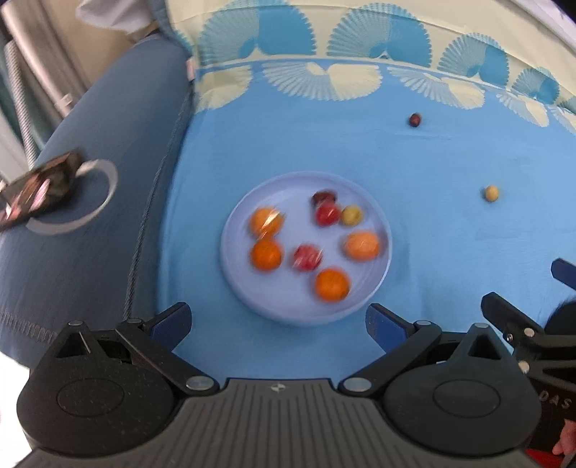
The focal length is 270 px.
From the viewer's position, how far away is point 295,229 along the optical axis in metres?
0.33

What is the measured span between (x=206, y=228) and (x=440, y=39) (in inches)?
27.24

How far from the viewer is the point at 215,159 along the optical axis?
41.0 centimetres

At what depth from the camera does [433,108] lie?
441 millimetres

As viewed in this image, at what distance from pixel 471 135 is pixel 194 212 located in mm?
528

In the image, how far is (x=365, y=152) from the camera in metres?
0.40

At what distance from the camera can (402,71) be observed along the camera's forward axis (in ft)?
1.66

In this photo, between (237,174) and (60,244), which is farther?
(237,174)

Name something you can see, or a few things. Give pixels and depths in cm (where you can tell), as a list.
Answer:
- dark printed packet [36, 191]
- pale blue plate [238, 288]: 28.0 cm
- dark blue sofa armrest [90, 234]: 22.0 cm

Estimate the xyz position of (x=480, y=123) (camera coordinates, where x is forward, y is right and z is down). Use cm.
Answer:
(41.6, 43.2, -25.2)

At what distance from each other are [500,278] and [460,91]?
482 mm

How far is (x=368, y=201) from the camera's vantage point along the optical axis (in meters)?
0.32

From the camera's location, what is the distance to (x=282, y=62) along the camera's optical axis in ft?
1.69

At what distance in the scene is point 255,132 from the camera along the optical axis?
17.35 inches

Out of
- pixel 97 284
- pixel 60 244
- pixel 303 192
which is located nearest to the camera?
pixel 60 244

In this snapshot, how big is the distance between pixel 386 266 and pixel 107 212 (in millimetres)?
310

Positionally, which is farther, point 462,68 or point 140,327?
point 462,68

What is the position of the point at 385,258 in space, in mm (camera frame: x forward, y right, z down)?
(285, 117, 21)
